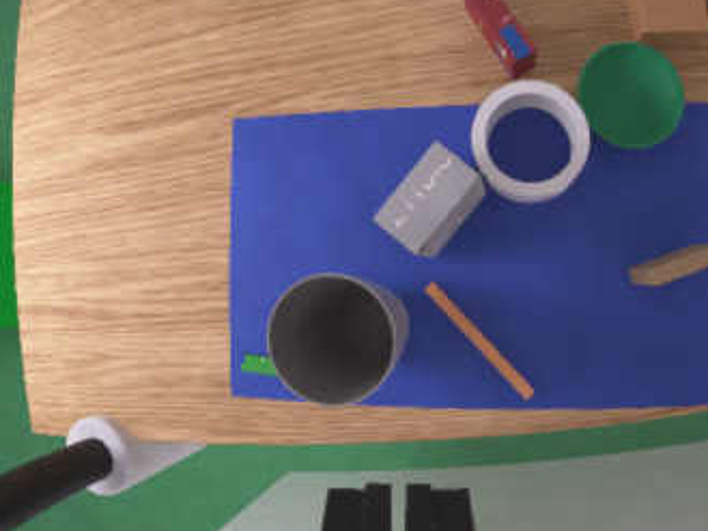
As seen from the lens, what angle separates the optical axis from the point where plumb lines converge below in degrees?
14
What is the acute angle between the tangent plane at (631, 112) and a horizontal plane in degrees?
1
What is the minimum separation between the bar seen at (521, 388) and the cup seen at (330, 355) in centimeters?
2
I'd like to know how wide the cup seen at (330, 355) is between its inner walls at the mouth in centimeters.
9
